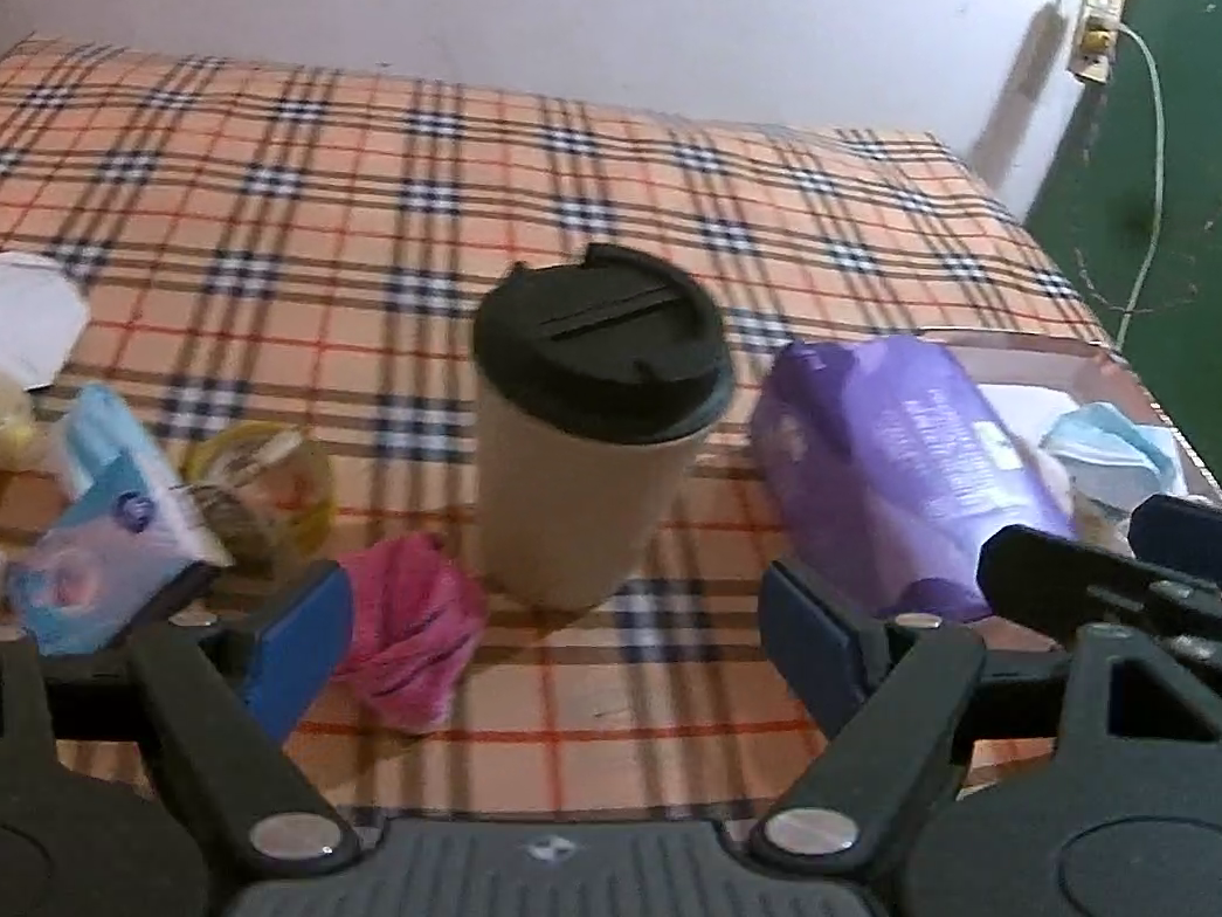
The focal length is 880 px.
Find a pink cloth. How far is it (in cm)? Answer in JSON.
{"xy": [421, 614], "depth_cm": 23.7}
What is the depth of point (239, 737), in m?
0.072
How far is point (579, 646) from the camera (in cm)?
31.9
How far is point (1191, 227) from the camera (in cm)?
88.8
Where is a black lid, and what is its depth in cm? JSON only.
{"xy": [609, 345], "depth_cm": 26.0}
